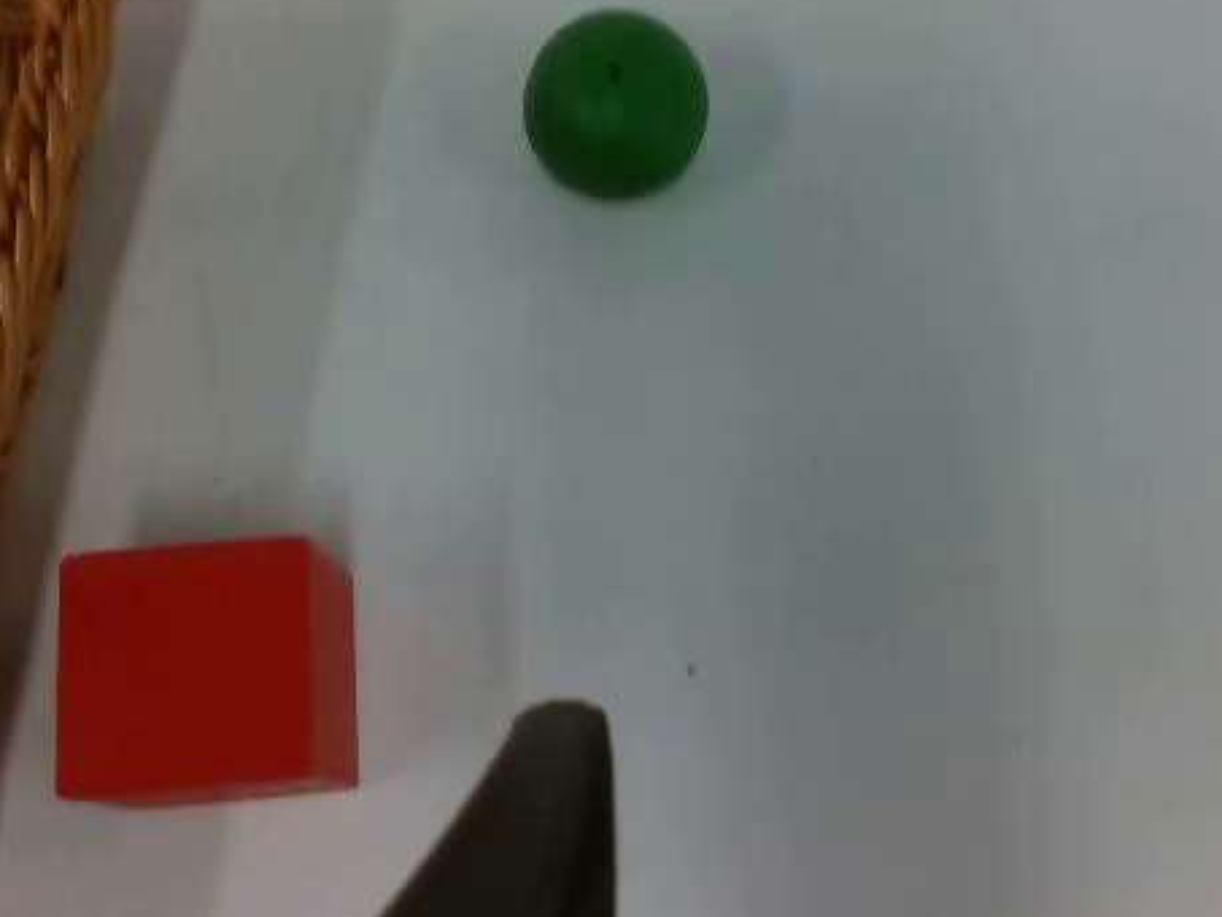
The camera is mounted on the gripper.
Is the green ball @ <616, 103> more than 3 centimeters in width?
Yep.
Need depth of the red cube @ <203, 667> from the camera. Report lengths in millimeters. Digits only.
325
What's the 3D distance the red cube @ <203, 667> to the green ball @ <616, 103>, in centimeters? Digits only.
15.4
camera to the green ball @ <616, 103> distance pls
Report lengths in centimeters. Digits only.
38.0
